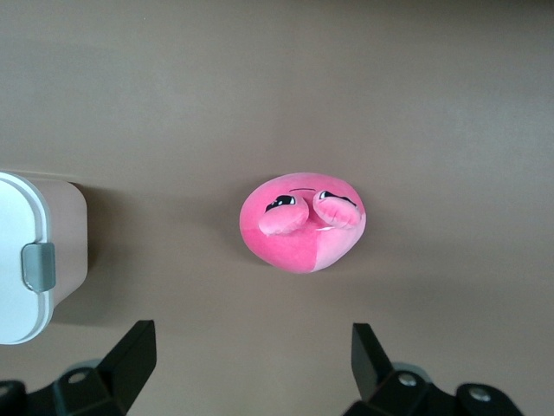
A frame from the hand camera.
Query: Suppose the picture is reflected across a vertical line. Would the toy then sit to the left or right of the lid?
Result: left
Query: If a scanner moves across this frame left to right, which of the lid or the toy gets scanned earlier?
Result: the lid
